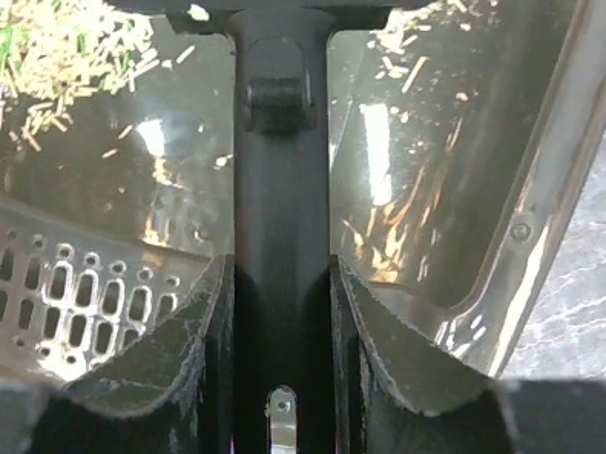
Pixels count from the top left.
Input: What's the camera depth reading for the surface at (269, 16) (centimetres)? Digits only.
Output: 13.6
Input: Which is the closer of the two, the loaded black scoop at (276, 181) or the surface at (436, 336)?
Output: loaded black scoop at (276, 181)
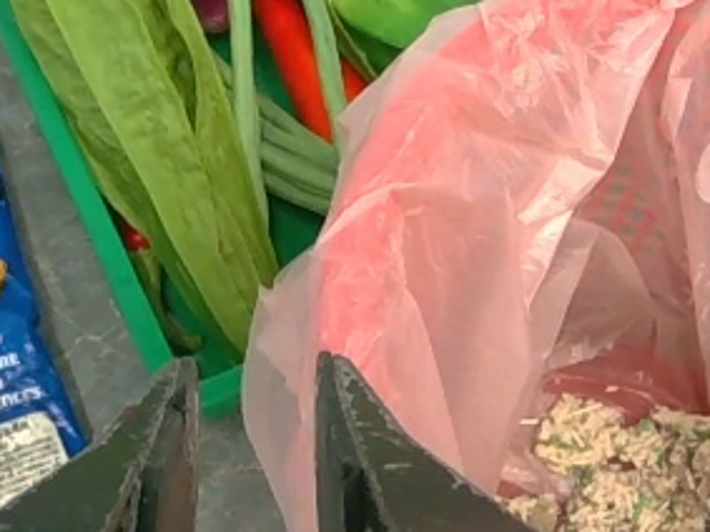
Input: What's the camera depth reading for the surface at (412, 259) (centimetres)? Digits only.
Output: 24.8
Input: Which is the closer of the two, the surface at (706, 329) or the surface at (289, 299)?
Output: surface at (289, 299)
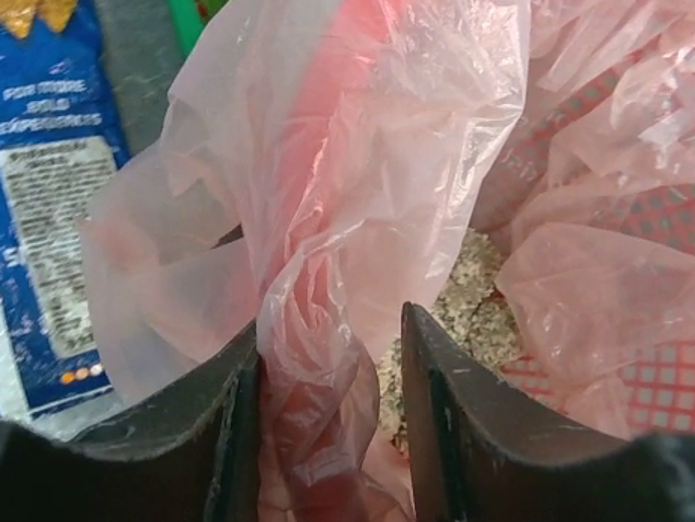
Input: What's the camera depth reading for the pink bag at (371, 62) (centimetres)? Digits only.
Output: 13.1
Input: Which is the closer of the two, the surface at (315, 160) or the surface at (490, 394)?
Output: surface at (490, 394)
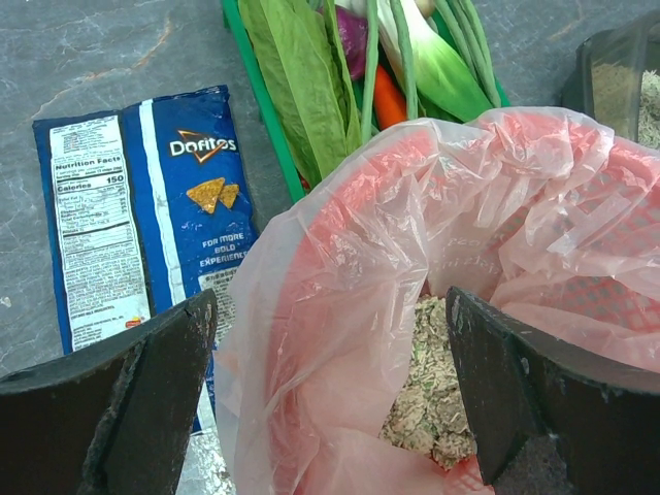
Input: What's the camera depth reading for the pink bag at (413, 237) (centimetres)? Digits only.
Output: 18.1
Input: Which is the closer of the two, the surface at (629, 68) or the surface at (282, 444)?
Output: surface at (282, 444)
